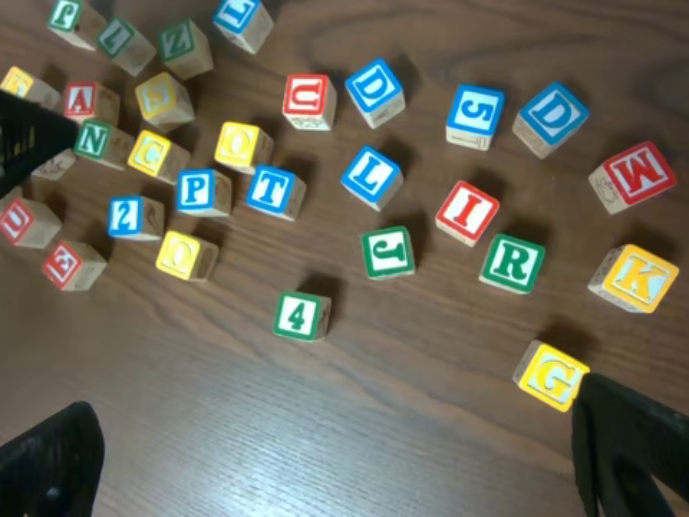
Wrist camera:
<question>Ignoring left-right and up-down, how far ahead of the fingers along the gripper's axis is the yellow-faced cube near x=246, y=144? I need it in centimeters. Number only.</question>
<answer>26.8</answer>
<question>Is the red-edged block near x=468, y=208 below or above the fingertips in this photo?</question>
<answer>Above.</answer>
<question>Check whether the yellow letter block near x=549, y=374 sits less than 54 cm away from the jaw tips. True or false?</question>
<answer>True.</answer>
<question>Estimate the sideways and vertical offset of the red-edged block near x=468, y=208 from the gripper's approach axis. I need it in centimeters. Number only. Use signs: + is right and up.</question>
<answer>(9.0, -2.3)</answer>
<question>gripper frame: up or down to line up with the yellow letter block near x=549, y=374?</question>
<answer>down</answer>
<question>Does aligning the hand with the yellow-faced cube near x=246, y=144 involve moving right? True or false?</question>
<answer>False.</answer>
